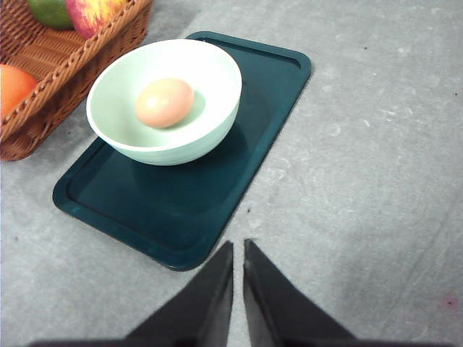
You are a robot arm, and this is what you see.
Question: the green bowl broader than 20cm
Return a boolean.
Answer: false

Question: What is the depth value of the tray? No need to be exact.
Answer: 29cm

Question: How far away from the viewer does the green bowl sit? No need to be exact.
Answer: 25cm

